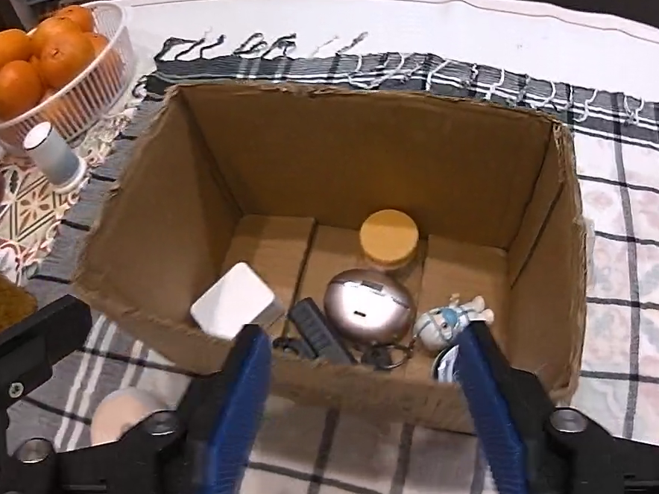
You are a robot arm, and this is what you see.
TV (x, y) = not in the image
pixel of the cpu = cpu not visible
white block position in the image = [234, 301]
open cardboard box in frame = yes
